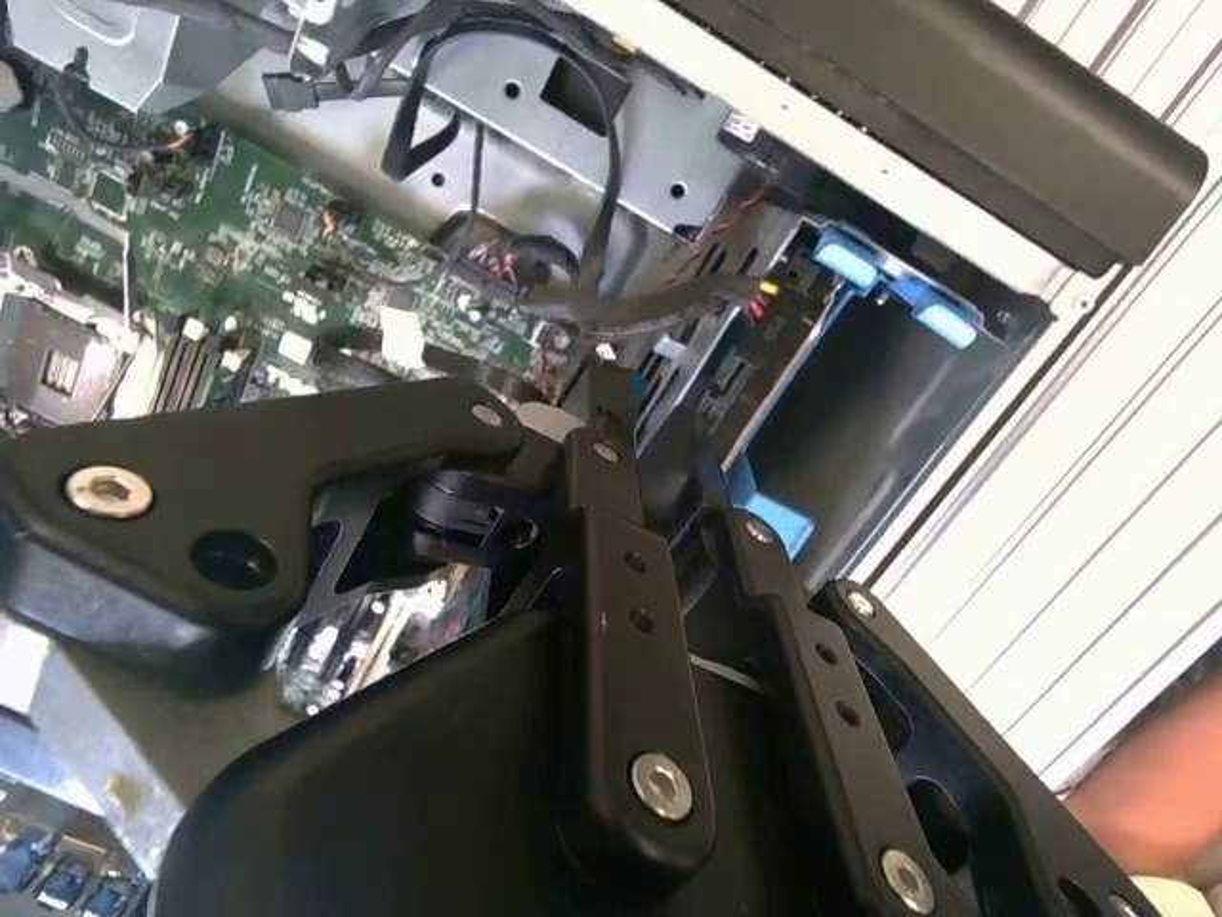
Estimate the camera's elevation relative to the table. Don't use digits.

thirty-five centimetres

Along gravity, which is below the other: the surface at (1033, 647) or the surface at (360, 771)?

the surface at (1033, 647)

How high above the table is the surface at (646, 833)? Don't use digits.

thirty-one centimetres

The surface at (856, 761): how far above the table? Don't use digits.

twenty-nine centimetres

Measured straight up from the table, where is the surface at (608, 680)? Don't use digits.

twenty-nine centimetres

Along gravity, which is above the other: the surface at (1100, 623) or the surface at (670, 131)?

the surface at (670, 131)

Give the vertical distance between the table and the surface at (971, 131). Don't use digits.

seventeen centimetres

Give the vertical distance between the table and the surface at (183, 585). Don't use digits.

thirty centimetres

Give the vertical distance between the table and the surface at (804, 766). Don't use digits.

twenty-nine centimetres

